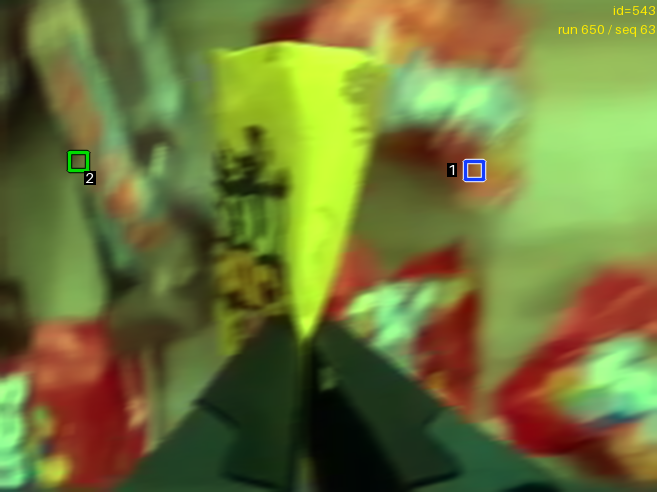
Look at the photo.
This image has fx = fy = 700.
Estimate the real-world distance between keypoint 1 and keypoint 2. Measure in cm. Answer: 9.6
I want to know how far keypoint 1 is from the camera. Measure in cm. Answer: 17.4
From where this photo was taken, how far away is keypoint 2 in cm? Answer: 16.2
